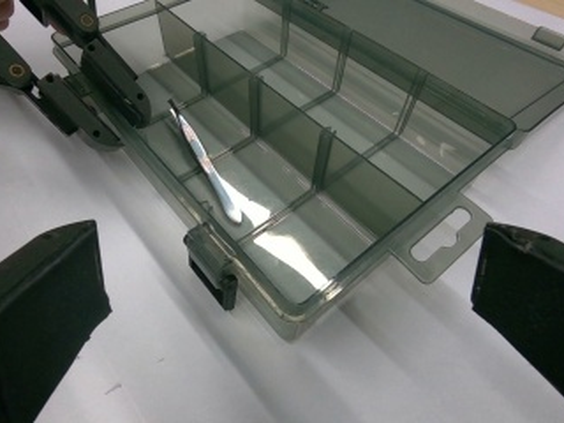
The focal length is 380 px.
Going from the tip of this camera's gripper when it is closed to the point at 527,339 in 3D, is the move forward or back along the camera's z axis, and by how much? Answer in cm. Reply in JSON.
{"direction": "back", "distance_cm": 3.1}

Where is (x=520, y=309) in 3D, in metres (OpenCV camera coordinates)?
(0.049, 0.020, 0.083)

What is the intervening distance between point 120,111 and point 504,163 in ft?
0.65

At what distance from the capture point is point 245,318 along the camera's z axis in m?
0.16

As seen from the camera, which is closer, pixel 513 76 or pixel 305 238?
pixel 305 238

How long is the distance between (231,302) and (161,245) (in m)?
0.05

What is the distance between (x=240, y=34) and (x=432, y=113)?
15.2cm

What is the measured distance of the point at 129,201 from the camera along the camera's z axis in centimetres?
18.5

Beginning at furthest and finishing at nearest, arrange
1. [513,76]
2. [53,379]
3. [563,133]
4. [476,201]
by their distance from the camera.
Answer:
[513,76] > [563,133] > [476,201] > [53,379]

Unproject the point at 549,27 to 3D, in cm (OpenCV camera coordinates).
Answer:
(19.5, -13.5, 29.4)

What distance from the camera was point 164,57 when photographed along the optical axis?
0.816ft

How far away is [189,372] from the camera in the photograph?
0.14 m

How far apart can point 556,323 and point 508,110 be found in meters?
0.20

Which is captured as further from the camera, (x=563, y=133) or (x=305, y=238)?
(x=563, y=133)

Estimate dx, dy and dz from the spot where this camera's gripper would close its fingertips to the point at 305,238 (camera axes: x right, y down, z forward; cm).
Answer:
(1.0, 0.6, 6.5)

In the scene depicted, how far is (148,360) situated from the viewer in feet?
0.47

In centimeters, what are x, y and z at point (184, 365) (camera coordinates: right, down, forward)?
(-3.7, 5.9, 14.3)

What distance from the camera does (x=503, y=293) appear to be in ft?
0.28

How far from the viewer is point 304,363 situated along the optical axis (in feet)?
0.48

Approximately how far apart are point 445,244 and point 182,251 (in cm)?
12.0

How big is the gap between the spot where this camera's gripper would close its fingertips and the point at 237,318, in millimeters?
60

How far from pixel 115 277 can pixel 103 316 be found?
0.08 metres

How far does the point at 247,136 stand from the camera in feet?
0.70

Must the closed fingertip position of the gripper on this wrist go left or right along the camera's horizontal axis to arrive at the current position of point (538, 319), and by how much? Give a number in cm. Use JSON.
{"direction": "right", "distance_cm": 4.9}

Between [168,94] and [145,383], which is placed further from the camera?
[168,94]

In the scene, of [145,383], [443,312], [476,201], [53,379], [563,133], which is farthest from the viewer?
[563,133]

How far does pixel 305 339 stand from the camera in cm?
15.2
